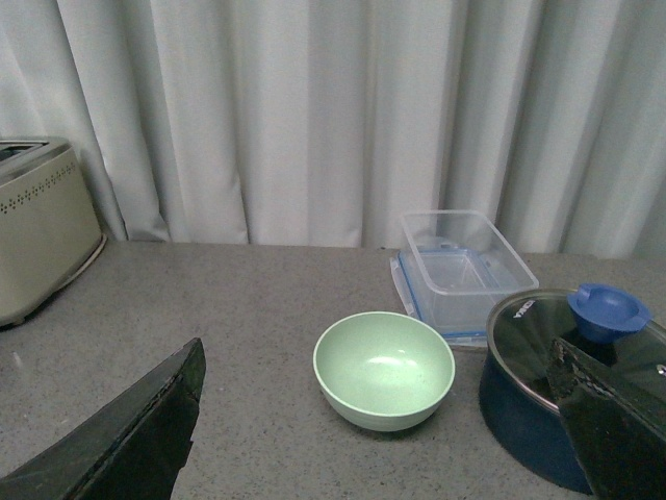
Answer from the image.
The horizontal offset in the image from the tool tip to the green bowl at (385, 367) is 1.8 inches right.
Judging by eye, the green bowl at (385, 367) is 17.5 inches from the camera.
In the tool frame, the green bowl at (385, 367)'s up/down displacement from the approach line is 10.1 inches down.
